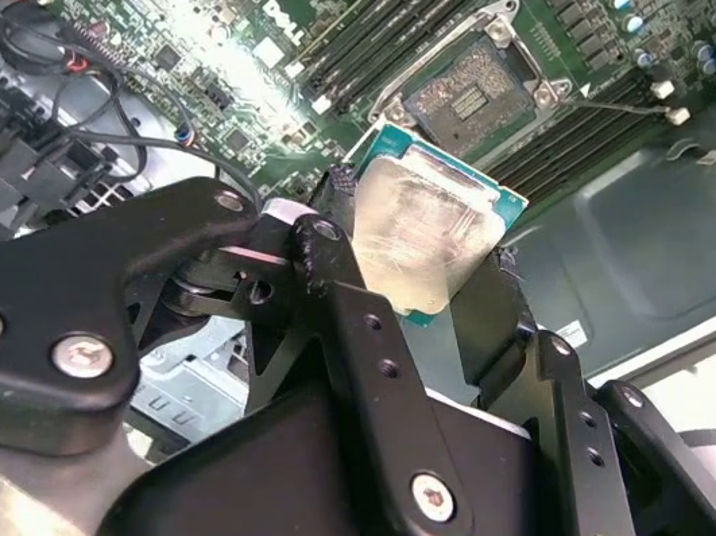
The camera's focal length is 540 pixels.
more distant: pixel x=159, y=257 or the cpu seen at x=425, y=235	The cpu seen at x=425, y=235.
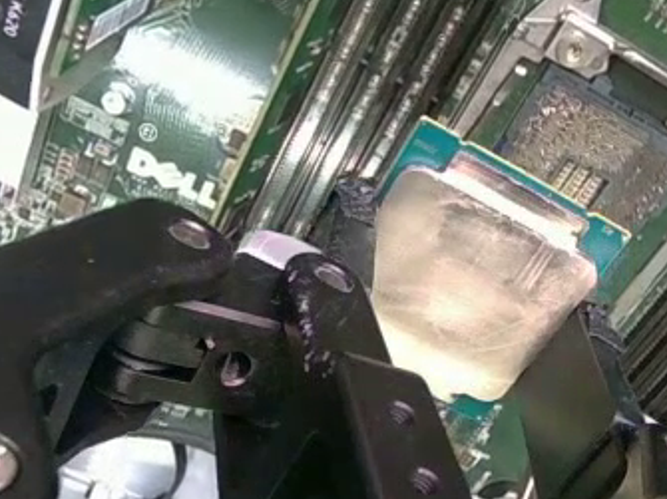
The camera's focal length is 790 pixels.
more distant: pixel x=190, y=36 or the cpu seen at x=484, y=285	Pixel x=190, y=36.
